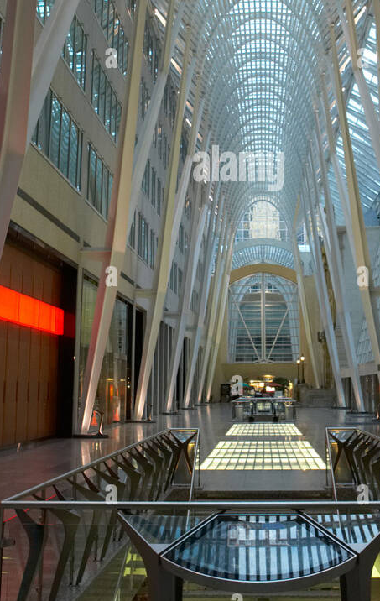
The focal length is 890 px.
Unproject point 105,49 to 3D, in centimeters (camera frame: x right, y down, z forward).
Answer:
(-300, -881, 3101)

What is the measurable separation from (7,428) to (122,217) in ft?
21.5

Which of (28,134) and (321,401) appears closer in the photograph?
(28,134)

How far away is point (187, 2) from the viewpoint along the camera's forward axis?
1645 inches

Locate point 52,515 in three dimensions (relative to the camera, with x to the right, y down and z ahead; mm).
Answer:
(-835, 1302, 5688)

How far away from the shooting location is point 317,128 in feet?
164

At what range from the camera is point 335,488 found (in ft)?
48.8

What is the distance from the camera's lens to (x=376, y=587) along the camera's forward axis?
18.3 ft

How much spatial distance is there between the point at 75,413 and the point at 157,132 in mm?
23104

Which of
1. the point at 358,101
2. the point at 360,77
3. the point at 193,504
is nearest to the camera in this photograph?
the point at 193,504

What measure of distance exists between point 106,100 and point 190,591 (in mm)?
27298

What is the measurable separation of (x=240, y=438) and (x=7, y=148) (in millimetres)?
15303

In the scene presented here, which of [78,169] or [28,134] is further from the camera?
[78,169]

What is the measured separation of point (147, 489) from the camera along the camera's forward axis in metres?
12.2

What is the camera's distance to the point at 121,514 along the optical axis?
545 centimetres

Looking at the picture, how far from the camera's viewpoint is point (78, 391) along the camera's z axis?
1087 inches

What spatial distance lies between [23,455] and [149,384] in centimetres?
2625

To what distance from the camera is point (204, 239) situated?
5950cm

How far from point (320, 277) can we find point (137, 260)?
50.5 feet

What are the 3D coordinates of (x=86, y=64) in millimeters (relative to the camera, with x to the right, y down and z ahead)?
(-3308, -7536, 28198)

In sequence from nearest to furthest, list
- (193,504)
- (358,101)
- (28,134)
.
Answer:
1. (193,504)
2. (28,134)
3. (358,101)

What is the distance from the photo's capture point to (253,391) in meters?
80.1

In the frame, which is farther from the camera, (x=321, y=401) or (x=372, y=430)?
(x=321, y=401)
